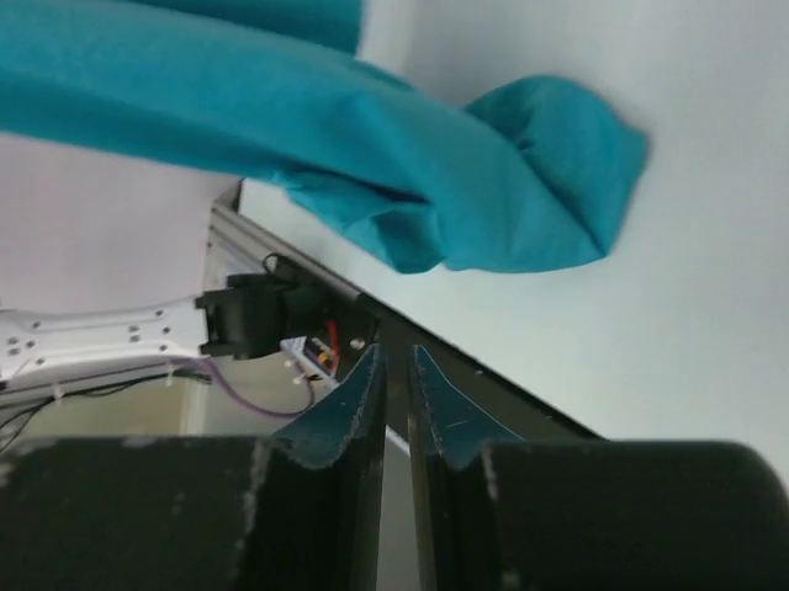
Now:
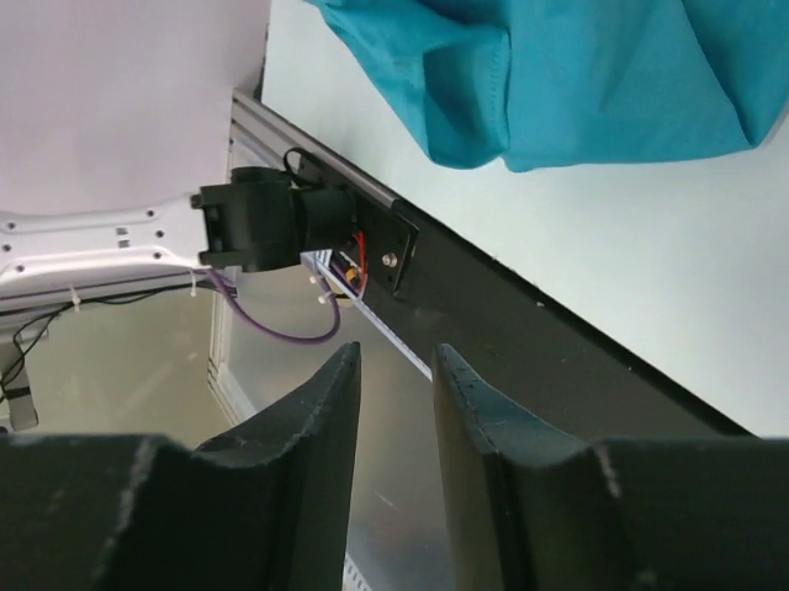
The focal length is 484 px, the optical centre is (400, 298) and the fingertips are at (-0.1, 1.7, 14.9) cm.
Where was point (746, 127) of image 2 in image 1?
[598, 245]
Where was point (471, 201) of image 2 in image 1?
[422, 293]
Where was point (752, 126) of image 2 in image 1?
[601, 244]
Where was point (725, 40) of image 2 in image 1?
[574, 193]
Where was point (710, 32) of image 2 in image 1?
[564, 190]
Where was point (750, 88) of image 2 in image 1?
[595, 220]
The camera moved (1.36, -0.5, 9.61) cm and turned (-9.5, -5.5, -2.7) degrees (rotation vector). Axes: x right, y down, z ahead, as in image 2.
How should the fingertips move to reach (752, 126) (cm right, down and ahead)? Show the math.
In image 1: (601, 244)
Lens distortion: small
With the camera's turn undone = (601, 244) rotated by (9.5, 5.5, 2.7) degrees = (670, 167)
Disparity in x = 670 - 752 = -82 px
Pixels from centre = 670 - 400 = 270 px
Depth = (focal length × move right - pixels from centre × move ahead) / disparity = (484 × 1.36 - 270 × 9.61) / (-82) = (658.24 - 2594.7) / (-82) = -1936.46 / (-82) = 23.6 cm
Right of the camera ≈ 17.5 cm
Down from the camera ≈ -8.5 cm
From the fingertips = (right, down, depth) - fingertips = (17.5, -8.5, 23.6) - (-0.1, 1.7, 14.9) = (17.6, -10.2, 8.7) cm
Between the fingers? no
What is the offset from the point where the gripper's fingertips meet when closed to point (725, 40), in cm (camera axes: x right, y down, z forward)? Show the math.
In image 1: (574, 193)
Lens distortion: small
With the camera's turn undone = (574, 193) rotated by (9.5, 5.5, 2.7) degrees = (647, 109)
Disparity in x = 647 - 725 = -78 px
Pixels from centre = 647 - 400 = 247 px
Depth = (focal length × move right - pixels from centre × move ahead) / disparity = (484 × 1.36 - 247 × 9.61) / (-78) = (658.24 - 2373.67) / (-78) = -1715.43 / (-78) = 22.0 cm
Right of the camera ≈ 15.0 cm
Down from the camera ≈ -12.0 cm
From the fingertips = (right, down, depth) - fingertips = (15.0, -12.0, 22.0) - (-0.1, 1.7, 14.9) = (15.1, -13.7, 7.1) cm
Between the fingers? no
